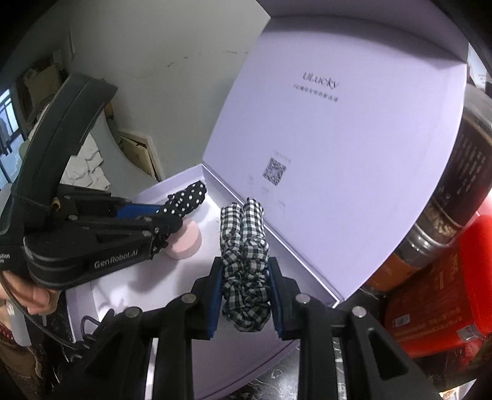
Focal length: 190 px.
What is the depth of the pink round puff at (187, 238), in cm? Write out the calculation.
Real size ≈ 4.8 cm
Edge pixels: (171, 258), (198, 226)
Size in pixels = sqrt((198 - 171)^2 + (258 - 226)^2) = 42 px
Distance from the camera = focal length * real size / size in pixels = 190 * 4.8 / 42 = 21.7 cm
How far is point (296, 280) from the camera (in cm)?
16.3
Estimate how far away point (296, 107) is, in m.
0.137
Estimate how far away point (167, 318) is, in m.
0.063
